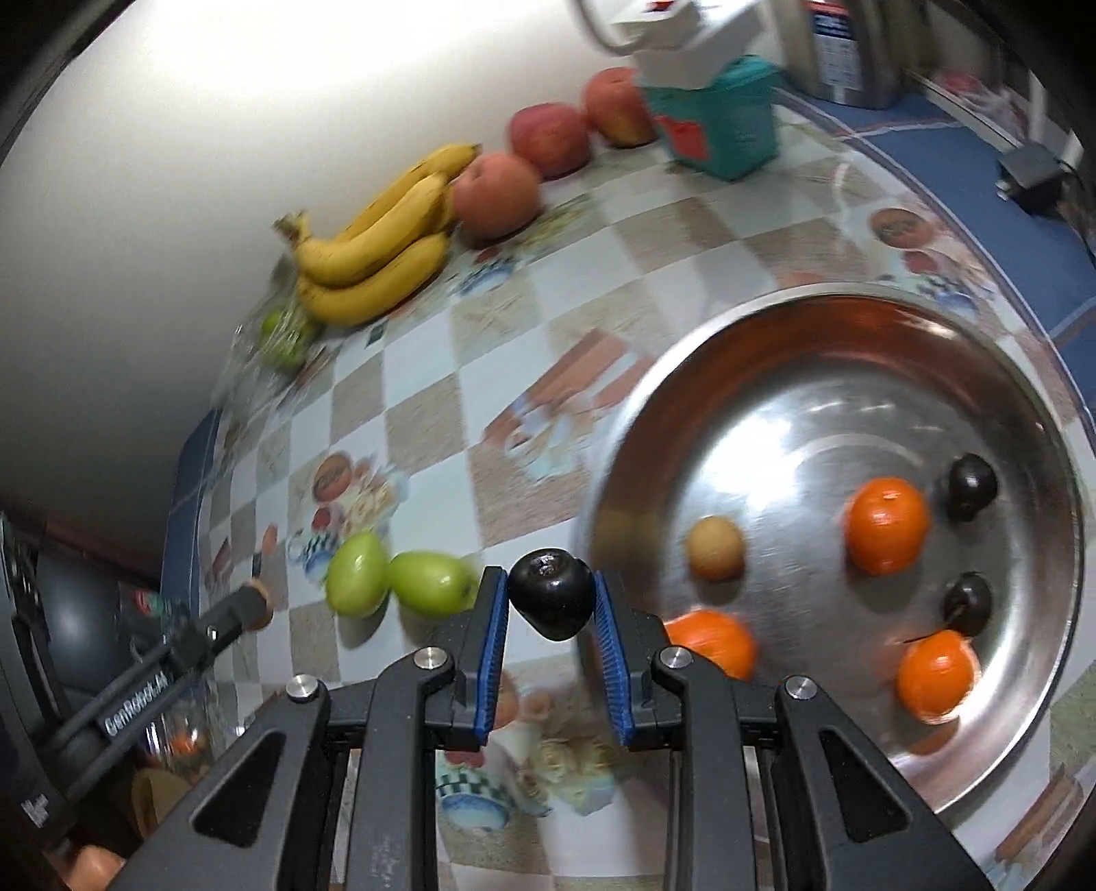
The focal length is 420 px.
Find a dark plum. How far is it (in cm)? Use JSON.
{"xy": [551, 593], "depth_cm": 11.1}
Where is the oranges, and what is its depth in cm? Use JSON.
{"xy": [887, 526], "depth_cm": 11.1}
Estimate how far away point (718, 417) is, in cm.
17.7
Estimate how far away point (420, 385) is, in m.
0.283
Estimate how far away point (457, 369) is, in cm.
27.1
